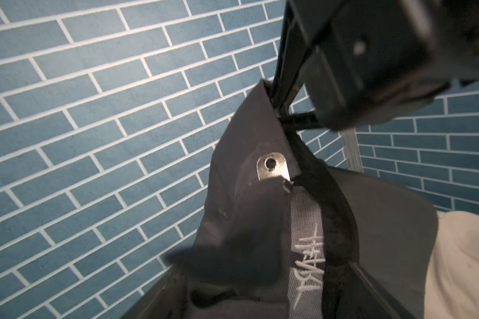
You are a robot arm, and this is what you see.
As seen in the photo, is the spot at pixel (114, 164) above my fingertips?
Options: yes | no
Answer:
yes
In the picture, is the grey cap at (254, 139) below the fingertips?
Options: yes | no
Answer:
no
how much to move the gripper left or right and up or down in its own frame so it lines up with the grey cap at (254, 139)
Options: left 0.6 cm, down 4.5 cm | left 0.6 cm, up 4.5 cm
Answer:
left 0.6 cm, up 4.5 cm
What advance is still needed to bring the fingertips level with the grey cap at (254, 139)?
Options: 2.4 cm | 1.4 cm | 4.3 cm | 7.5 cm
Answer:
4.3 cm
